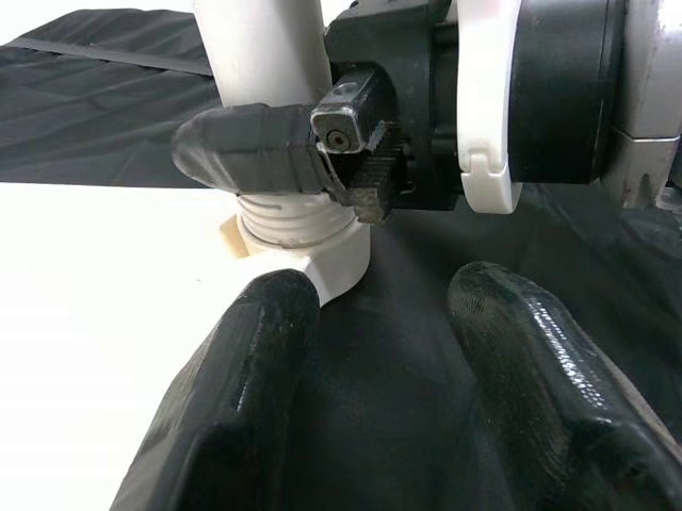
**What is the distance between the camera and point column 225, row 47? Roughly is fine.**
122 millimetres

**What's the depth of point column 395, row 406 in this frame? Roughly is fine.**
154 millimetres

**Estimate the distance between the camera and point column 490, row 76. Roughly is fine.**
88 millimetres

**Compute the norm of the vector from point column 585, row 277 to point column 225, row 47. Roughly is fine.**
176 millimetres

